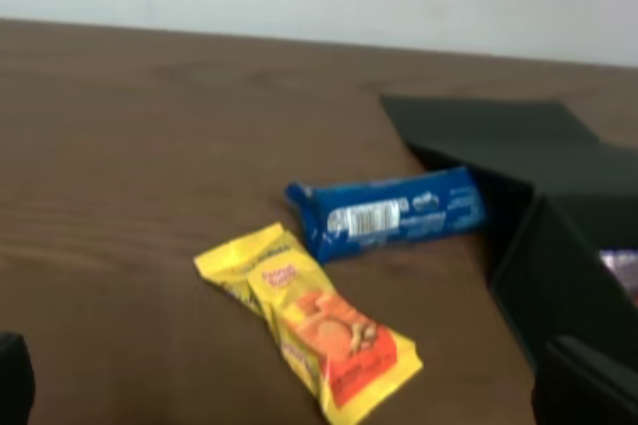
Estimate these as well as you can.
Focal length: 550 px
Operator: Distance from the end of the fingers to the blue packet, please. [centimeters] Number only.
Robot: 24.4
